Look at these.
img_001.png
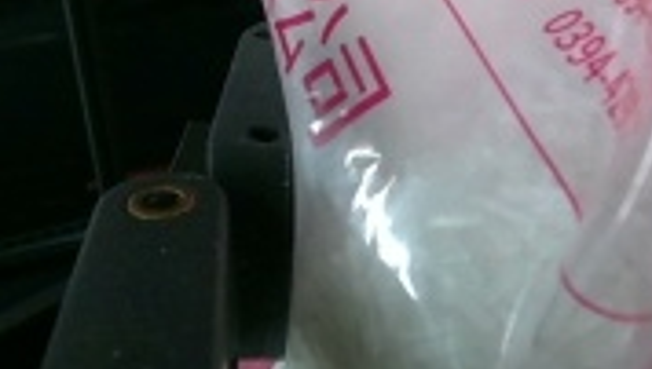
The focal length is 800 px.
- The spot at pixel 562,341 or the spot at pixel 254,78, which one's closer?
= spot at pixel 562,341
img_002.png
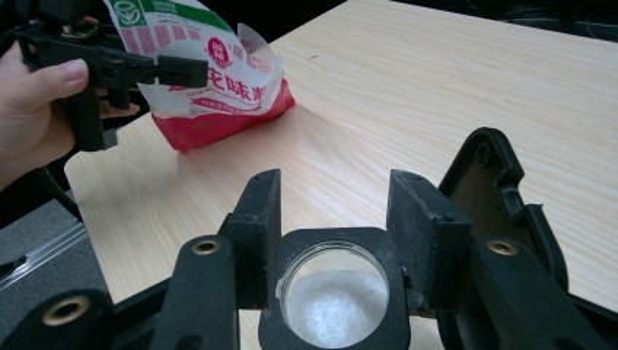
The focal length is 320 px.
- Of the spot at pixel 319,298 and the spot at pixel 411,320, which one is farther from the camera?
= spot at pixel 411,320
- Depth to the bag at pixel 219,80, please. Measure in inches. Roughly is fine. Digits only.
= 12
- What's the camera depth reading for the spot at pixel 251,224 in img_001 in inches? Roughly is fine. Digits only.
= 3
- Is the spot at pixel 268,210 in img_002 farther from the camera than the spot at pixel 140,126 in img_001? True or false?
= False.
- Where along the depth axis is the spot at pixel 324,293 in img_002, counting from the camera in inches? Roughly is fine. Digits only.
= 7
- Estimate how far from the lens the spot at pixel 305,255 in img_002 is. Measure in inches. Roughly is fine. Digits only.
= 7
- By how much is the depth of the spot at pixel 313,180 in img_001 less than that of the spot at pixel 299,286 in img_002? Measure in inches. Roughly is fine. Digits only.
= 4
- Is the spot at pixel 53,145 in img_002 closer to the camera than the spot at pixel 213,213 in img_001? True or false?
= False.
